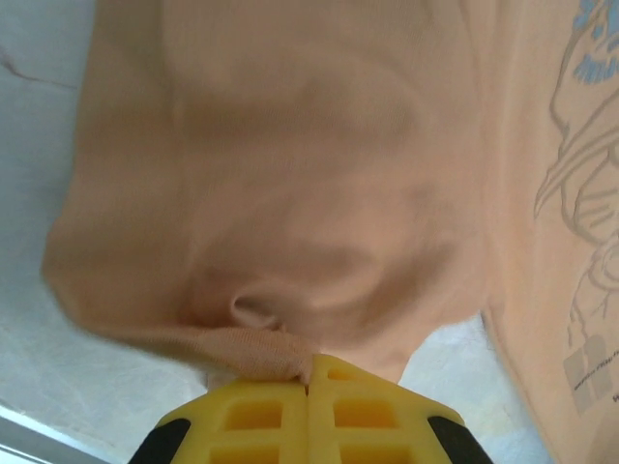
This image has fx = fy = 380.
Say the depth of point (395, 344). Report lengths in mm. Its depth is about 140 mm.
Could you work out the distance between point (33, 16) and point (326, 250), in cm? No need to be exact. Estimated: 8 cm.
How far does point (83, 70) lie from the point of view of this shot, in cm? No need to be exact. Close to 7 cm.
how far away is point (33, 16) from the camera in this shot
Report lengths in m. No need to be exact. Maybe 0.06 m.
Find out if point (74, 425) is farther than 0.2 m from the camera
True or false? False
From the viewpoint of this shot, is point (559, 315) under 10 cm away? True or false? False
